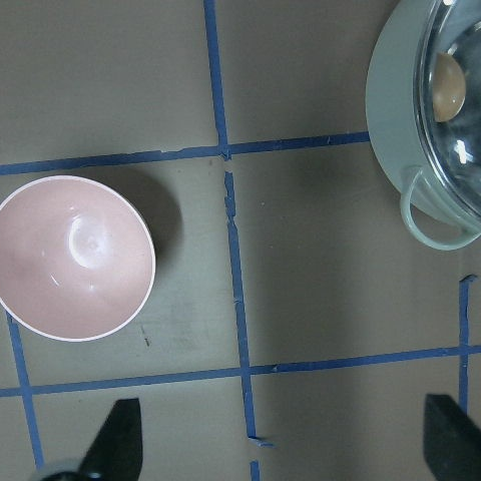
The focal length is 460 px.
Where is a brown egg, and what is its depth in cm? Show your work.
Location: (448, 82)
Endpoints: (449, 55), (449, 119)
Size in pixels = 119 - 55 = 64 px
Real size: about 5.3 cm
Distance from the camera = focal length * real size / size in pixels = 460 * 5.3 / 64 = 38.1 cm
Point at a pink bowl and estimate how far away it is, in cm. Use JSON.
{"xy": [70, 258], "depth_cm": 46.6}
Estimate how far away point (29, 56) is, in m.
0.434
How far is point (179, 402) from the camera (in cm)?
51.0
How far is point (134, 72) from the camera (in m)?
0.439
